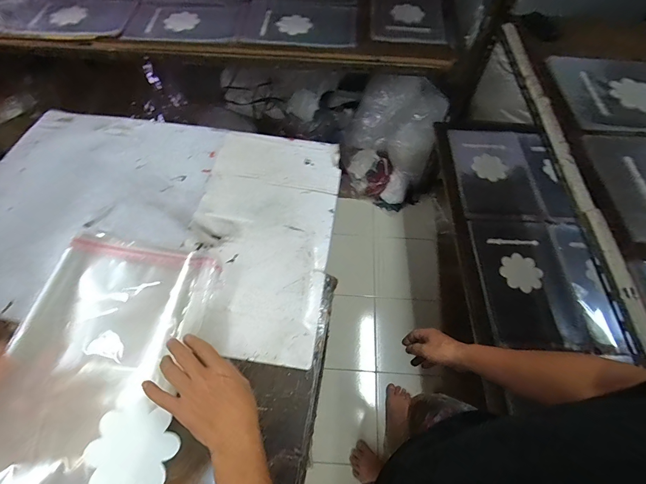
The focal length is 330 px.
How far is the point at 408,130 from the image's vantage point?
132.5cm

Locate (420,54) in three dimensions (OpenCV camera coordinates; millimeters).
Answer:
(313, -603, 1062)

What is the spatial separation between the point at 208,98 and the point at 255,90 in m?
0.273

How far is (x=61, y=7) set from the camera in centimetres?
125.1

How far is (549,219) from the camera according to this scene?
104.7cm

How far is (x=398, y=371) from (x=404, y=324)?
0.196 metres

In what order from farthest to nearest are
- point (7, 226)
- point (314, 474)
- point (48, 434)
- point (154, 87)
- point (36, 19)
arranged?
point (154, 87) → point (36, 19) → point (314, 474) → point (7, 226) → point (48, 434)

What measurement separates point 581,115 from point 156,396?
0.975 meters

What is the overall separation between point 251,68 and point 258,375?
1673 millimetres

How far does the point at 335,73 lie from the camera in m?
1.633

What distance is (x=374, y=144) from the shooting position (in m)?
1.637

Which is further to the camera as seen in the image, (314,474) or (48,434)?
(314,474)

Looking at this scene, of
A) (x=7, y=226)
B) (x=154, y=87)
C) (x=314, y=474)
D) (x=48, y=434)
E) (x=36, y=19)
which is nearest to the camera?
(x=48, y=434)

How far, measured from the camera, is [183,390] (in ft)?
1.315

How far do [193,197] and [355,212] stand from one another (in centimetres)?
100.4

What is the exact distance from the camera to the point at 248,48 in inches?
44.39

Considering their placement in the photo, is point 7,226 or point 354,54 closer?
point 7,226

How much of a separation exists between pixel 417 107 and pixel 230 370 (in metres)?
1.462

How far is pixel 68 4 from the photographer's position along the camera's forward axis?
49.58 inches

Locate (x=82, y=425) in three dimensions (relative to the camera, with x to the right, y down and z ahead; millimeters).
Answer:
(-337, 258, 463)

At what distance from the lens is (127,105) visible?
193.1cm

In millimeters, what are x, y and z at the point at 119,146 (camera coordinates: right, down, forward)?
(-447, -210, 724)

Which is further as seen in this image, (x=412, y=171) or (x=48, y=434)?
(x=412, y=171)
